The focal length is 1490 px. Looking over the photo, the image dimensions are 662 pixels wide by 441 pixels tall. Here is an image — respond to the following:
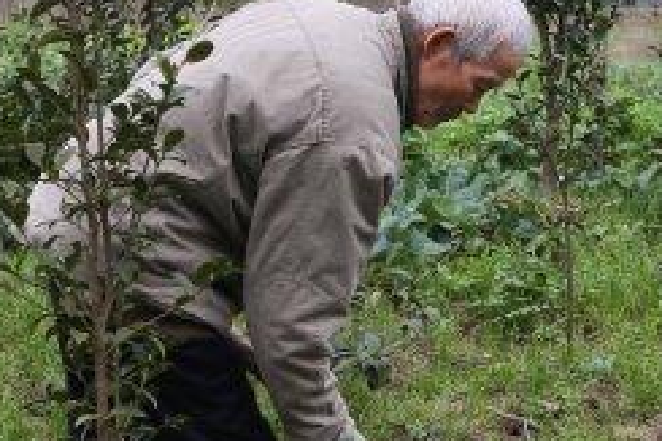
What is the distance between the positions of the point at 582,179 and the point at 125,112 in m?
5.48

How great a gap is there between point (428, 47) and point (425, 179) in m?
4.95

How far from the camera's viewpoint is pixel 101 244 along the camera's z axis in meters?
2.96

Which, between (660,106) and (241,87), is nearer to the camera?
(241,87)

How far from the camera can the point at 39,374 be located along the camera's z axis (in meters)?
5.15

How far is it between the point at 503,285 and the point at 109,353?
3.20 meters

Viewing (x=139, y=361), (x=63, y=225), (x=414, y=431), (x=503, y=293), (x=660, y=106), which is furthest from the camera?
(x=660, y=106)

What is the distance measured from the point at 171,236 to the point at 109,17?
0.53 meters

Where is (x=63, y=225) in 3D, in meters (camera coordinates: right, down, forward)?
(-0.59, 0.01, 3.30)

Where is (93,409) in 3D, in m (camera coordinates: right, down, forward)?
(-0.47, 0.37, 2.92)

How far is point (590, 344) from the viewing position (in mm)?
5530

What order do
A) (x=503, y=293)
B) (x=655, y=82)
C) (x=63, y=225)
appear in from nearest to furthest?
(x=63, y=225) < (x=503, y=293) < (x=655, y=82)

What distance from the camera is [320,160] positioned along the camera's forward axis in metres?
2.95

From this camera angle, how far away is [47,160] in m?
2.67

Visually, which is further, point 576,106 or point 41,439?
point 576,106

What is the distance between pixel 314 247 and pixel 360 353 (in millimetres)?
1132

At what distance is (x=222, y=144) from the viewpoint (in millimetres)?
3092

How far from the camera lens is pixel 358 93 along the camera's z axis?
3.01m

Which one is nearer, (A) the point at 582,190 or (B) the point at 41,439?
(B) the point at 41,439

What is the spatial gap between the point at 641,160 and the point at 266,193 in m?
5.65

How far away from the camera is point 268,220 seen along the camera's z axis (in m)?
3.01

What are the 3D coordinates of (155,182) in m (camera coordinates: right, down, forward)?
(-0.31, -0.07, 2.66)

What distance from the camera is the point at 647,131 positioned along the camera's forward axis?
30.7 feet
